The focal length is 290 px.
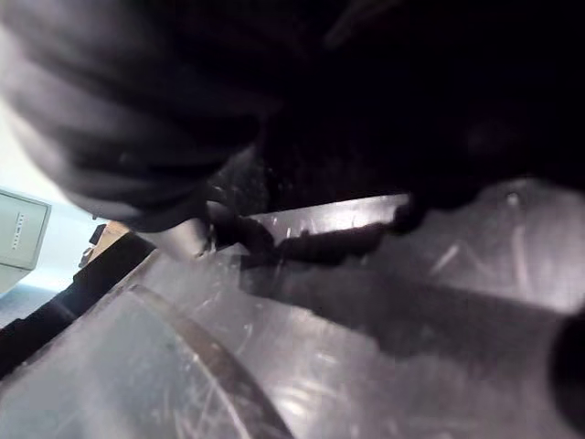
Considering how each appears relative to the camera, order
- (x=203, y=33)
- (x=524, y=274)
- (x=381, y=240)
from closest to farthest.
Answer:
(x=203, y=33), (x=524, y=274), (x=381, y=240)

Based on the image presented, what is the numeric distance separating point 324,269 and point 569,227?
6.6cm

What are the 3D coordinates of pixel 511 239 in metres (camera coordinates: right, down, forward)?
(0.056, 0.001, 0.070)

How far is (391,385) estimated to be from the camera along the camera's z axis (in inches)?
3.04

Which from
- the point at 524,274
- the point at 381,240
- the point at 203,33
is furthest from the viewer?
the point at 381,240

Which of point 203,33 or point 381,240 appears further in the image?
point 381,240

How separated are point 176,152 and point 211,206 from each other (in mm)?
75

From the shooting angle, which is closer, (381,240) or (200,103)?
(200,103)

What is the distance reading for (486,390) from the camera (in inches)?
2.50

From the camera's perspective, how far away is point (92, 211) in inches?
3.05

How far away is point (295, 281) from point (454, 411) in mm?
65

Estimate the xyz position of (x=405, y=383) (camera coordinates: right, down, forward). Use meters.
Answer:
(0.033, 0.038, 0.075)

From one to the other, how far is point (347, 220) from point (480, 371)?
0.187 feet

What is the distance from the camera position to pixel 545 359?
0.058 m

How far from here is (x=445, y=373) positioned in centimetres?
6.9

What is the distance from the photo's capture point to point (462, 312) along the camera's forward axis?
71 mm

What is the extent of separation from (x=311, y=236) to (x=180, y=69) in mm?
79

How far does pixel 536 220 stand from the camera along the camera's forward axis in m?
0.067

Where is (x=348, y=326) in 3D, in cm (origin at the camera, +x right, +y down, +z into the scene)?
(2.2, 2.9, 9.2)

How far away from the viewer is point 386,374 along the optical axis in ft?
0.259

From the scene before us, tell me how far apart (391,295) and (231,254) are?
0.277 feet

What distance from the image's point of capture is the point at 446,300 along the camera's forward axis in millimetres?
75
